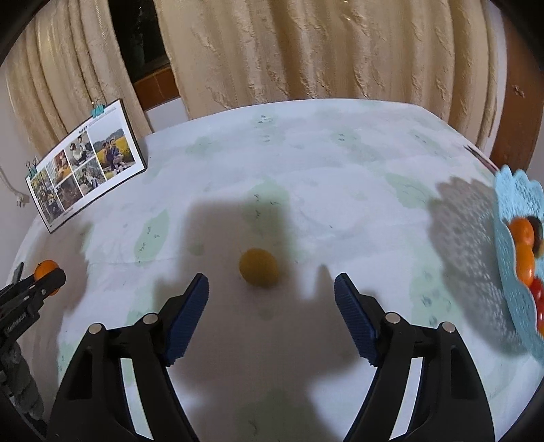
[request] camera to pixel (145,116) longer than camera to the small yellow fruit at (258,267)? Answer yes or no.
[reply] Yes
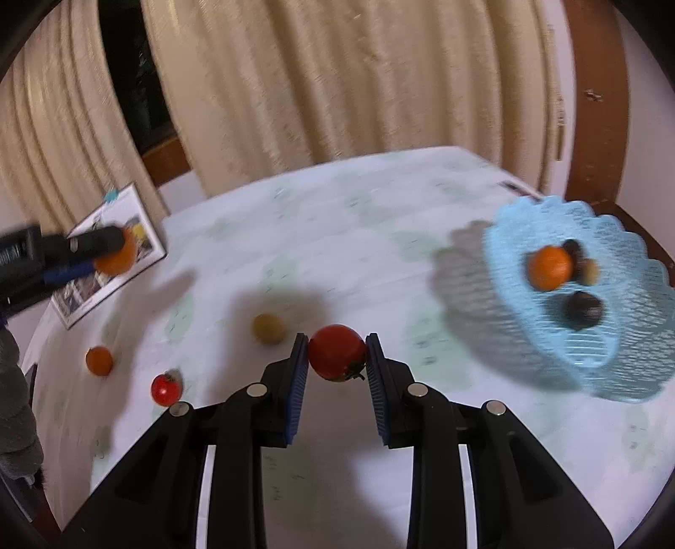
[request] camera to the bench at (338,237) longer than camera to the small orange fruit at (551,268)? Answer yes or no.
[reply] Yes
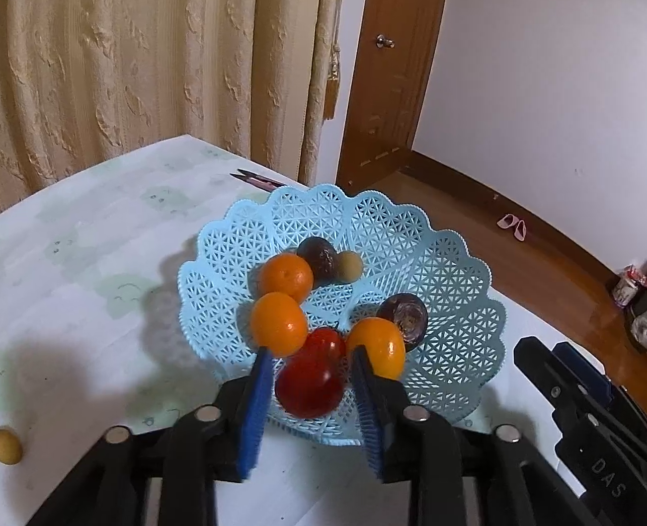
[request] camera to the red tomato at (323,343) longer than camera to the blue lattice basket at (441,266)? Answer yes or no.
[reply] No
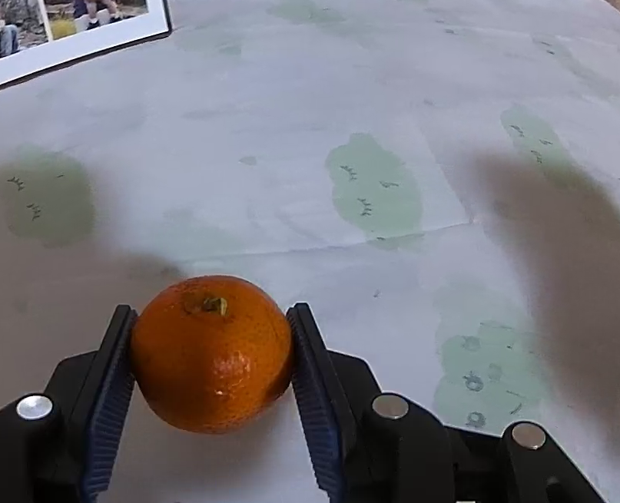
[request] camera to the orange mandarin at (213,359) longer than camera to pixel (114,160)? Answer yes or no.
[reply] No
